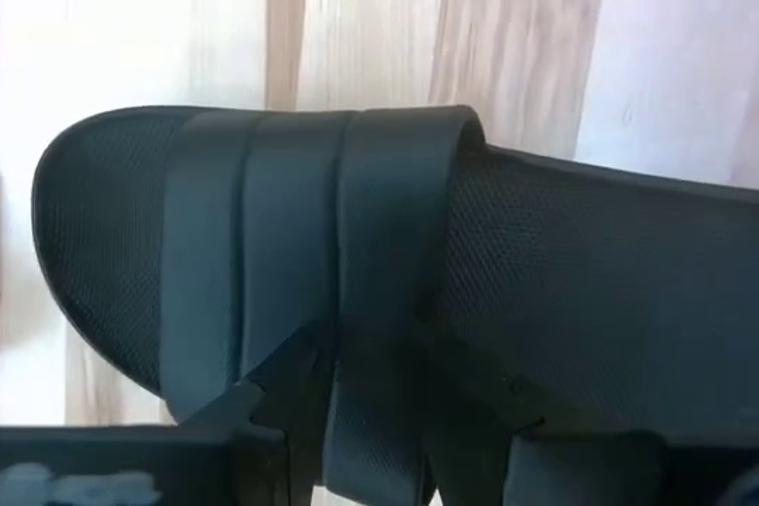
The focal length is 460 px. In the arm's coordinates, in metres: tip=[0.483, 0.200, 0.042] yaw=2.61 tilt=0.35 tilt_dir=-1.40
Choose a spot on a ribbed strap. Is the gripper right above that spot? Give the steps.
Ribbed strap: pixel (294, 238)
Where the gripper would land: (367, 332)
Offset right in the image ≈ -0.018 m
Offset up in the image ≈ 0.022 m
Image right, in the arm's axes = (cos(yaw), sin(yaw)) = (cos(2.61), sin(2.61)) = (-0.862, 0.507)
Image up, in the arm's axes = (-sin(yaw), cos(yaw)) = (-0.507, -0.862)
Move = offset right × image right + offset up × image up = -0.018 × (-0.862, 0.507) + 0.022 × (-0.507, -0.862) = (0.004, -0.028) m
Target = tip + move = (0.483, 0.200) + (0.004, -0.028) = (0.487, 0.172) m
Length of the move = √(0.004² + (-0.028)²) = 0.028 m
Lined up (within 0.02 m)? 0.028 ≥ 0.02, so no
